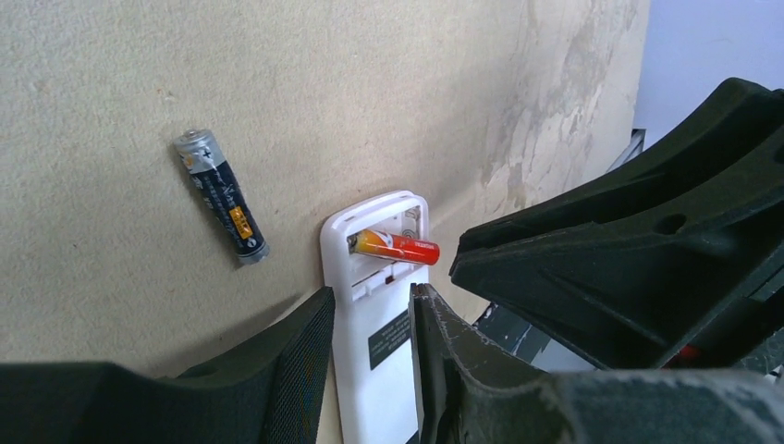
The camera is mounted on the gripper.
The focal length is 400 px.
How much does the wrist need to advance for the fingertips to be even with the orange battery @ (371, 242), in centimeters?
Around 1.8cm forward.

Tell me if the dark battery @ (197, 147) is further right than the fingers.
no

